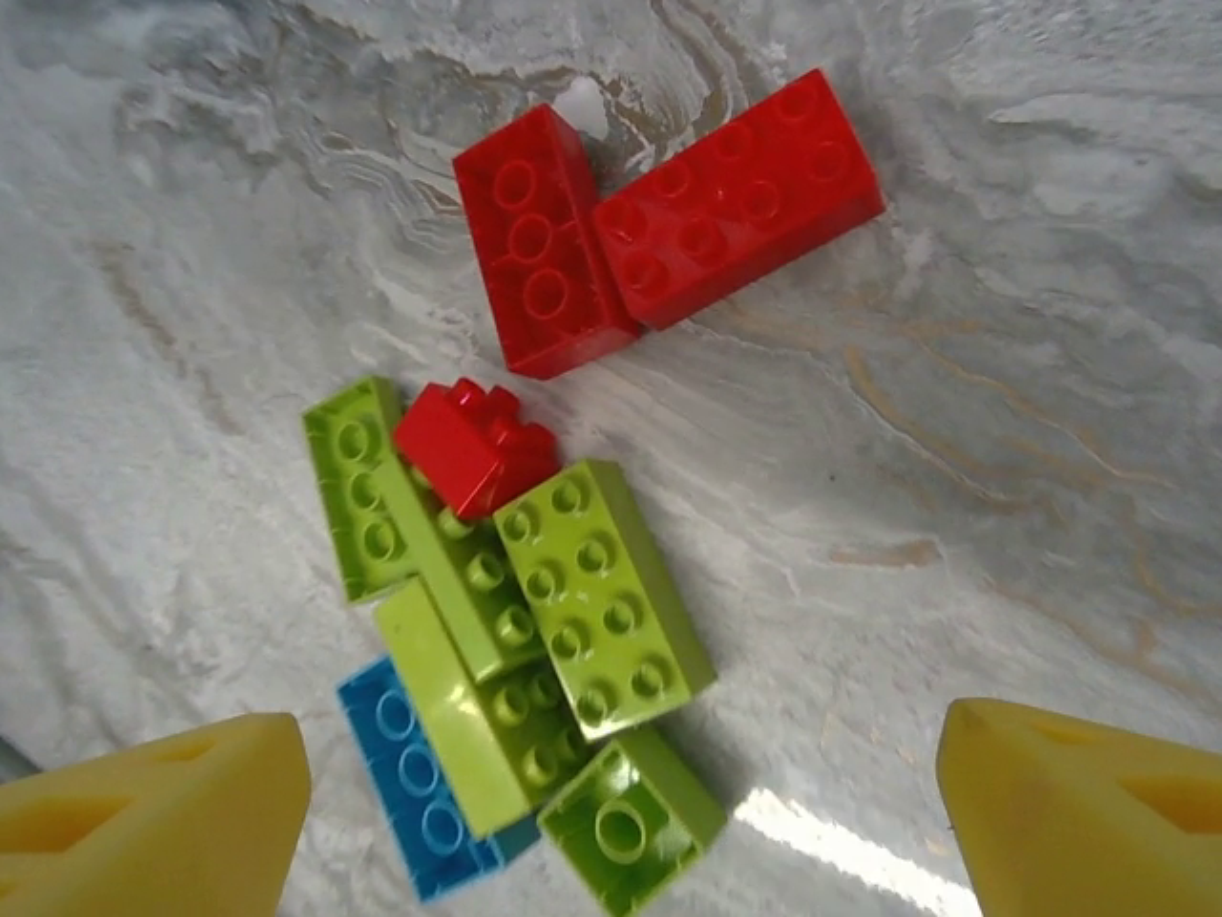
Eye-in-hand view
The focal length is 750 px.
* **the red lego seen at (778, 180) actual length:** 62 mm
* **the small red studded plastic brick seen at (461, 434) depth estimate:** 189 mm
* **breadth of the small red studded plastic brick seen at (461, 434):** 36 mm
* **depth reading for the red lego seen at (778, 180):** 169 mm
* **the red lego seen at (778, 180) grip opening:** 35 mm
